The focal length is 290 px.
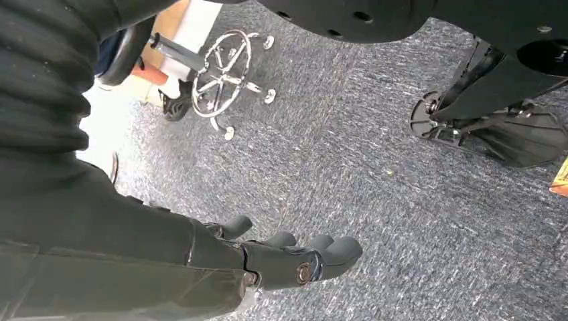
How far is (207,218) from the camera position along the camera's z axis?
105.8cm

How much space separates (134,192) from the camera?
58.17 inches

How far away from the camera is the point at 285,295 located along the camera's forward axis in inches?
29.95

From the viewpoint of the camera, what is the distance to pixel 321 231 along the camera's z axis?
73.5cm
